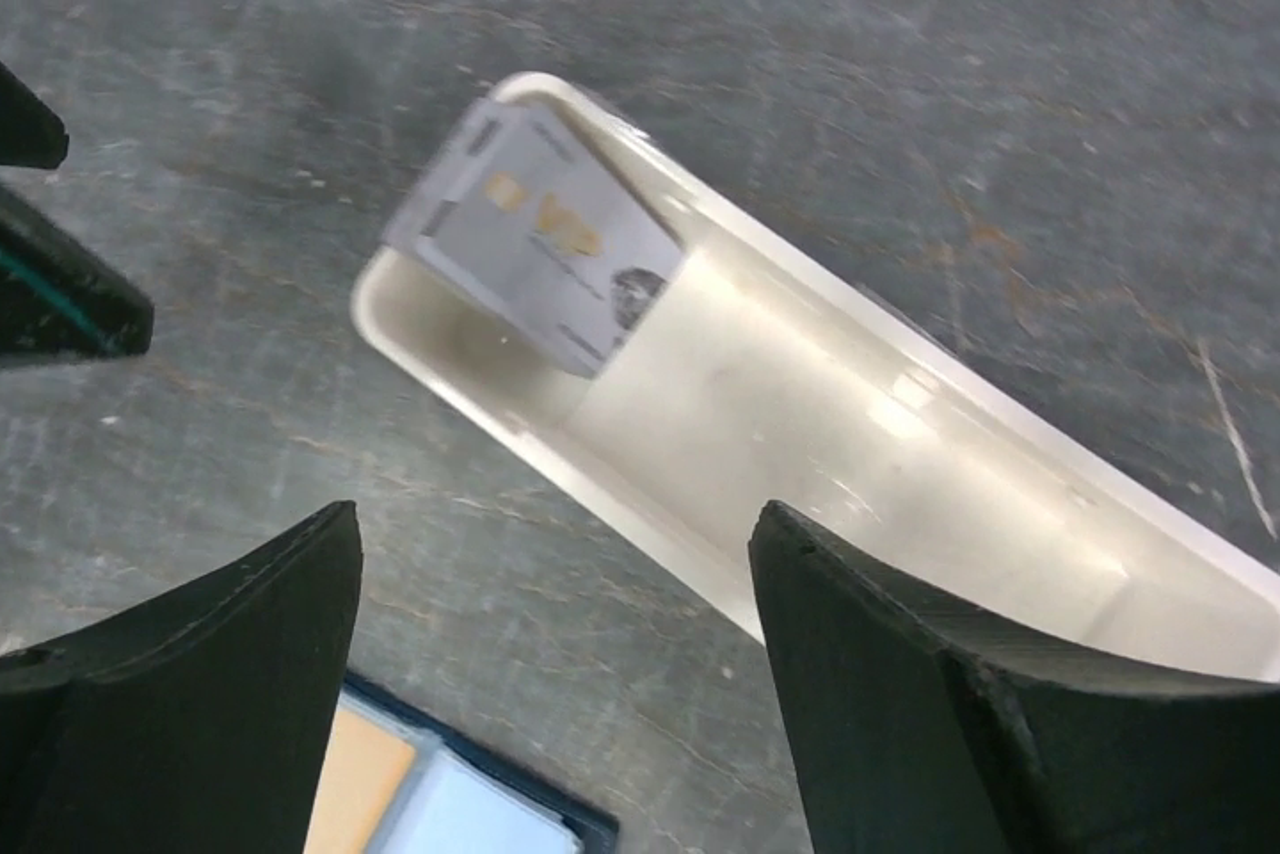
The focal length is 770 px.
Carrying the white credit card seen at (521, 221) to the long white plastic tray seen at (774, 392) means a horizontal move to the right in the frame.
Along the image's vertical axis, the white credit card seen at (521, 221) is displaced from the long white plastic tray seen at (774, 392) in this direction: up.
